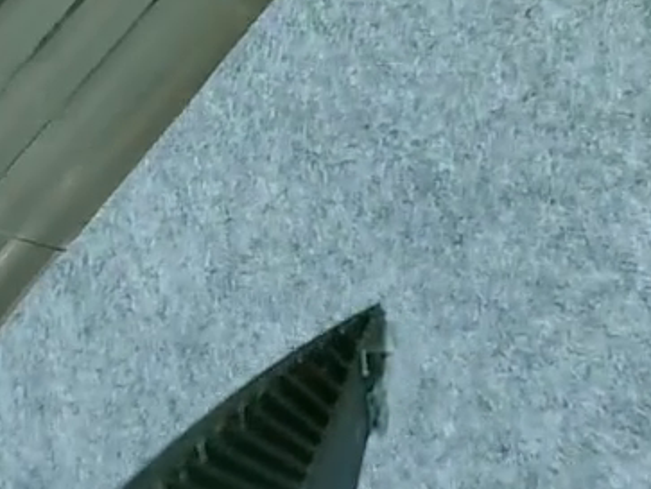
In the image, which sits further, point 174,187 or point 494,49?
point 174,187

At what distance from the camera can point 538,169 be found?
208 millimetres

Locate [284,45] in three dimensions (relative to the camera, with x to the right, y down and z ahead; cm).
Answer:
(-1.3, -6.3, 25.6)

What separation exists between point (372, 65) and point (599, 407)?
116mm

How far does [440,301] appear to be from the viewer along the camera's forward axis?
0.21m

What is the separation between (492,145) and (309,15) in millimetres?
77

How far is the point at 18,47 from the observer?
0.26 metres

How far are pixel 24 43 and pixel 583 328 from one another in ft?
0.63

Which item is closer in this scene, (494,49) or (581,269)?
(581,269)

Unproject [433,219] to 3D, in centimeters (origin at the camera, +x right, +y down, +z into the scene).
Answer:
(2.9, -0.7, 22.0)

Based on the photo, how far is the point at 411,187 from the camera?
22.5 centimetres

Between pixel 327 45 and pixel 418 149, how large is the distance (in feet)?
0.16

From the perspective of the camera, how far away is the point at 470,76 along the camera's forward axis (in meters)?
0.22

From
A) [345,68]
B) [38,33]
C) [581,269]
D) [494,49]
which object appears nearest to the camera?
[581,269]

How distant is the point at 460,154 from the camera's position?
220 millimetres

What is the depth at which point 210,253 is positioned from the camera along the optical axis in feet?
0.83

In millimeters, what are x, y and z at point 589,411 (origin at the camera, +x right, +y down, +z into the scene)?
(63, 40, 192)

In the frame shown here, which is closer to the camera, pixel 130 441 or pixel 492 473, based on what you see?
pixel 492 473

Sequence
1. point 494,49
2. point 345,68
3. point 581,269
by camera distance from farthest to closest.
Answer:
1. point 345,68
2. point 494,49
3. point 581,269

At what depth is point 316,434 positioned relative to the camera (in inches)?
4.25

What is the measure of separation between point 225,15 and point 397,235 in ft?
0.35

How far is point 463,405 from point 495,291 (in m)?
0.03

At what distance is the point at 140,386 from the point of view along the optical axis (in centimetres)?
25.7
